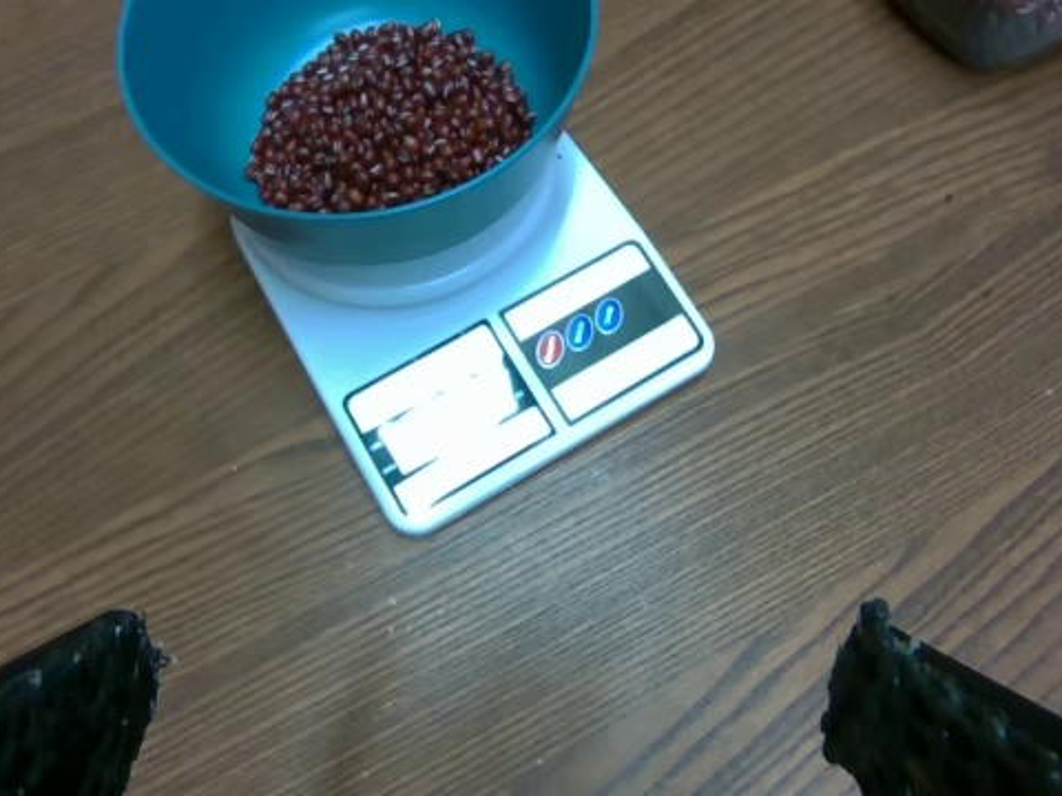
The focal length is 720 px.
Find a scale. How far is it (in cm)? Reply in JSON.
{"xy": [485, 350], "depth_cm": 29.4}
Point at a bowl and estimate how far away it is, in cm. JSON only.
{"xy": [209, 51], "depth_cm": 28.4}
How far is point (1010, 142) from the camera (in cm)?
34.4
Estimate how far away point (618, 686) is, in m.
0.269
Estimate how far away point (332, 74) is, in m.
0.309
